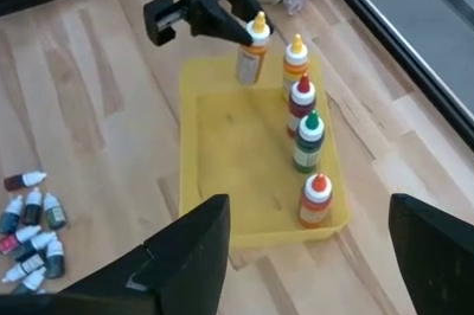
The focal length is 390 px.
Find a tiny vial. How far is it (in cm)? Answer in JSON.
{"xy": [7, 222], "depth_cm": 45.9}
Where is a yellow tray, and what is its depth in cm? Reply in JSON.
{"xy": [237, 145], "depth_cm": 53.4}
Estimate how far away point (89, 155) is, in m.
0.522
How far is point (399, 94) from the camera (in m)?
0.578
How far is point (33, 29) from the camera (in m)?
0.632
